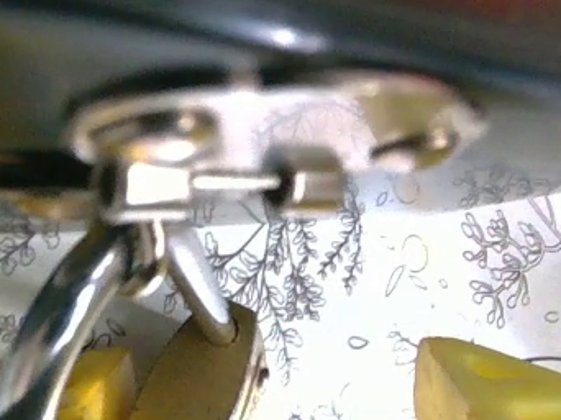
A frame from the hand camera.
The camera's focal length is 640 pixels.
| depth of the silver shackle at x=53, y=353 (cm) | 5.4 |
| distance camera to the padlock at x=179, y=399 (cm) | 9.1 |
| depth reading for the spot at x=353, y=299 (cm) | 13.9 |
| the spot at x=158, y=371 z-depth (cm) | 9.5 |
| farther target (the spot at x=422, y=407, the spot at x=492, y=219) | spot at x=492, y=219 |
